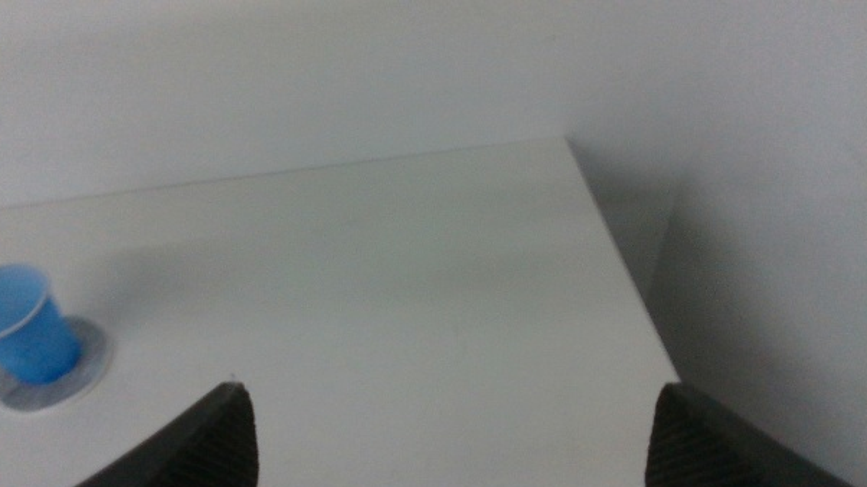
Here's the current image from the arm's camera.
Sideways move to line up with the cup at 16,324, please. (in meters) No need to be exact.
Left 0.29 meters
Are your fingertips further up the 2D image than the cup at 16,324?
No
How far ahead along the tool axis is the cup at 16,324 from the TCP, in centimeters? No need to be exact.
31 centimeters
